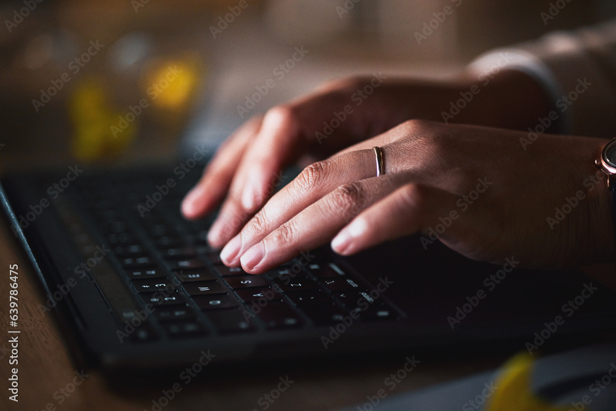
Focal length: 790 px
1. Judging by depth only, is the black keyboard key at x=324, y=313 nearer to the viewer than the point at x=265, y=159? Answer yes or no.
Yes.
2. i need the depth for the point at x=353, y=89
41.6 cm.
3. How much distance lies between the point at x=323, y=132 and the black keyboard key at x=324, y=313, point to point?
15.5 cm.
